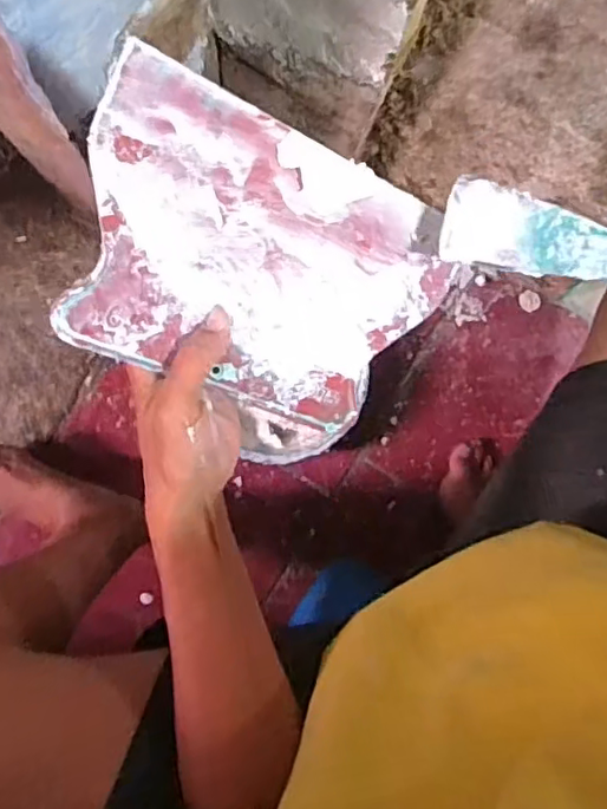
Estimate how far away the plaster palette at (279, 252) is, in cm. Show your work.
Opposite edges: (108, 76), (446, 297)
Physical size ≈ 21.3 cm
Apparent size = √((446 - 108)² + (297 - 76)²) = 404 px
Focal length ≈ 680 px
Depth = focal length × physical size / apparent size = 680 × 21.3 / 404 = 35.9 cm
